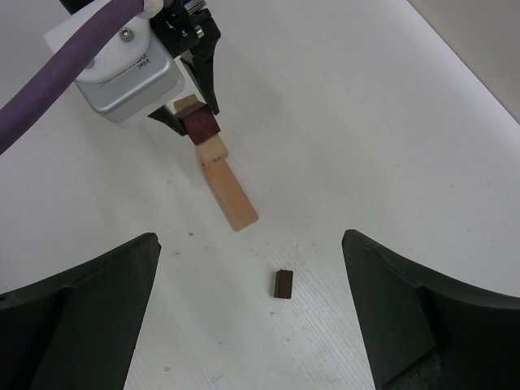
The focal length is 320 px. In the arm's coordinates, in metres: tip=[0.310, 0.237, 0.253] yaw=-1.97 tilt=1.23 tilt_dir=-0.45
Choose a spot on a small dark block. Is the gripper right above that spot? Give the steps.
Small dark block: pixel (284, 276)
Where the gripper would land: (233, 284)
Gap right in the picture ~ 0.055 m
Gap up in the picture ~ 0.007 m
Picture right, in the arm's axes = (cos(yaw), sin(yaw)) = (cos(-1.97), sin(-1.97)) = (-0.389, -0.921)
Picture up, in the arm's axes = (-sin(yaw), cos(yaw)) = (0.921, -0.389)
Move = gap right * picture right + gap up * picture up = 0.055 * (-0.389, -0.921) + 0.007 * (0.921, -0.389) = (-0.015, -0.053) m
Target = tip + move = (0.310, 0.237) + (-0.015, -0.053) = (0.295, 0.184) m
Length of the move = sqrt((-0.015)**2 + (-0.053)**2) = 0.055 m
Lined up (within 0.02 m)? 0.055 >= 0.02, so no
